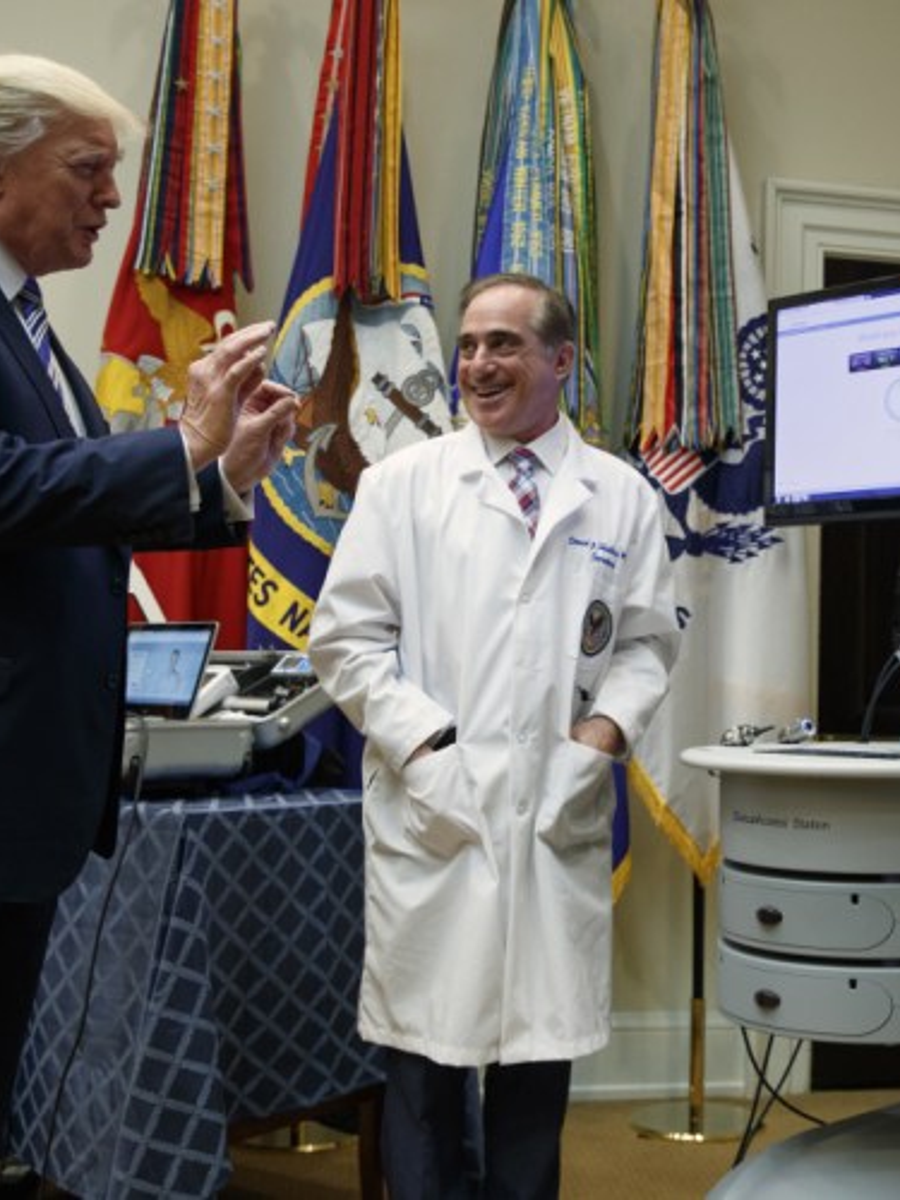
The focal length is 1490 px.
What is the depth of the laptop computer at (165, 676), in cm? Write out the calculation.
Edge pixels: (171, 623), (171, 718)
Real size ≈ 14.7 cm
Size in the image = 718 − 623 = 95 px
Distance from the camera = focal length × real size ÷ size in the image = 1490 × 14.7 ÷ 95 = 230.6 cm
